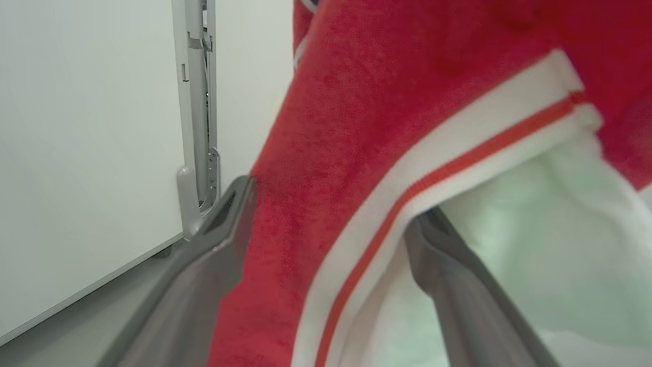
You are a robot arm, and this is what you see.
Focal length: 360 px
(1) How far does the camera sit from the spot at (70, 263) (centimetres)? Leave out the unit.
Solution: 62.6
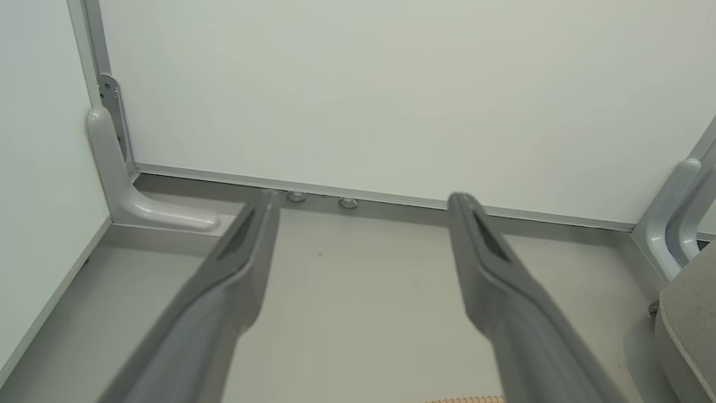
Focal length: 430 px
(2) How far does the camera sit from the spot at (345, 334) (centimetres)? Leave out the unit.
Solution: 64.4
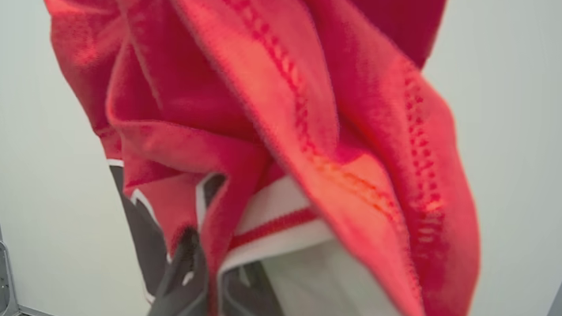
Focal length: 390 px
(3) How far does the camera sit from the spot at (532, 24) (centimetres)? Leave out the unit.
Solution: 50.9
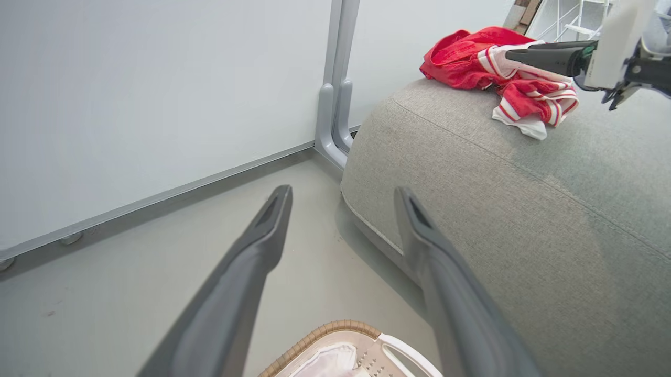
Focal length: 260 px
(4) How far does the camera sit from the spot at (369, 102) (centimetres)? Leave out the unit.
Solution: 79.3
